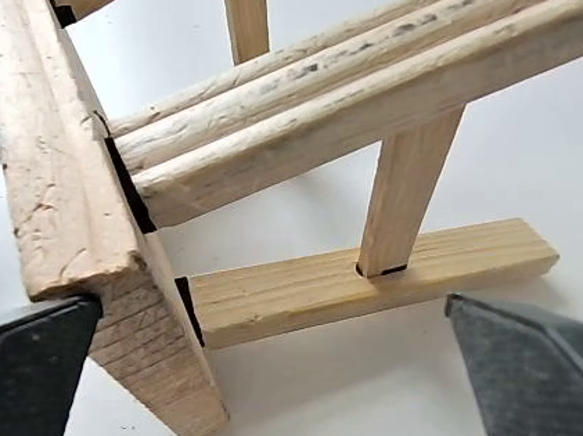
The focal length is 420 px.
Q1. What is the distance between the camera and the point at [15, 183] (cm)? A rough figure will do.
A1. 10

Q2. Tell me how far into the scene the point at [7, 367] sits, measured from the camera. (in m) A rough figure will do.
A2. 0.06

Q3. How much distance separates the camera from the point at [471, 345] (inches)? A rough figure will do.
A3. 3

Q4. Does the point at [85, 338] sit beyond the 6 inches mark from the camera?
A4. no

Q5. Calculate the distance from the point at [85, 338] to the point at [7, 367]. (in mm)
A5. 17

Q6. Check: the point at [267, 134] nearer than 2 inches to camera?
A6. no

